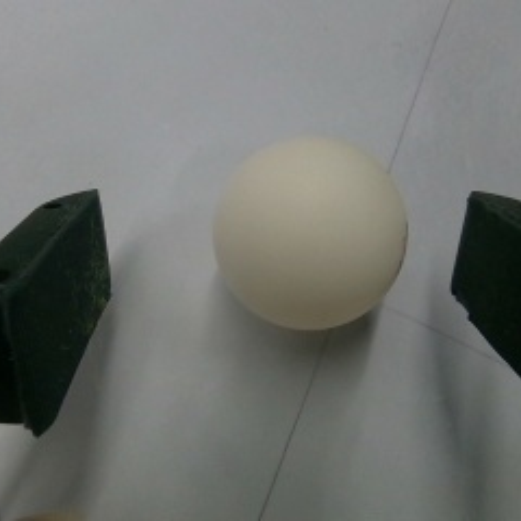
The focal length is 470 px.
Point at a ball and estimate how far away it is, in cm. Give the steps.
Location: (309, 231)
Opposite edges: (213, 233), (407, 233)
Size in the image = 407 - 213 = 194 px
Actual size ≈ 3.6 cm
Depth = focal length * actual size / size in the image = 470 * 3.6 / 194 = 8.7 cm
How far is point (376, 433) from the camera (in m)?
0.103
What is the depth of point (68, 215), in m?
0.077
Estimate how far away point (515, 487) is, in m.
0.103
